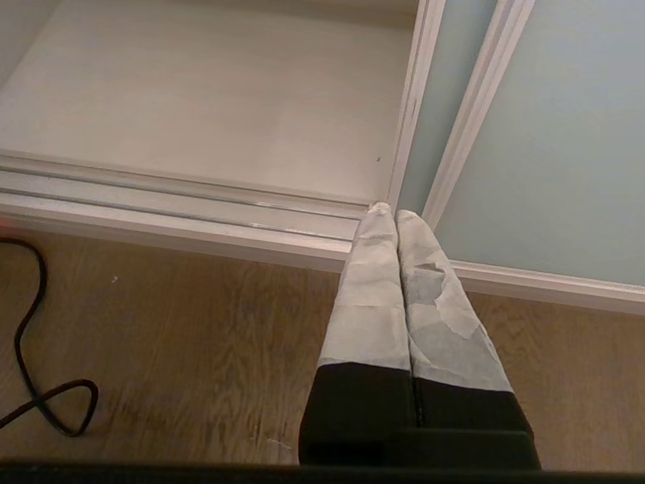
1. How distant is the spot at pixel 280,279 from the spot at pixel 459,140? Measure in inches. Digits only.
16.1
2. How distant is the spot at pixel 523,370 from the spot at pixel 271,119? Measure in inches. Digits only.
23.1
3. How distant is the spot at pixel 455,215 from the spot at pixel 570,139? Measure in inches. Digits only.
6.6
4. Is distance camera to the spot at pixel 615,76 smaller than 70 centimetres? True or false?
true
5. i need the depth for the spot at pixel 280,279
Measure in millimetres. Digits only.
720
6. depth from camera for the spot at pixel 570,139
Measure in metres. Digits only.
0.380
